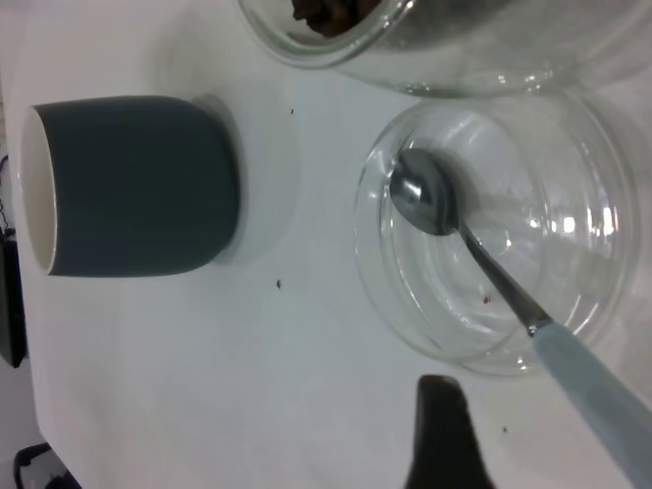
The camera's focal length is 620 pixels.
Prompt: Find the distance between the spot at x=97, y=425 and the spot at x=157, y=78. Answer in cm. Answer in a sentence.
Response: It's about 36.1 centimetres.

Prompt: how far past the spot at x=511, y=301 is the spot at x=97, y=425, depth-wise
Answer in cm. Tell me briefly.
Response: 41.2 centimetres behind.

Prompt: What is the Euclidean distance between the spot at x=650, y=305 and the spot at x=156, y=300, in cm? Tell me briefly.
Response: Somewhere around 33.8 centimetres.

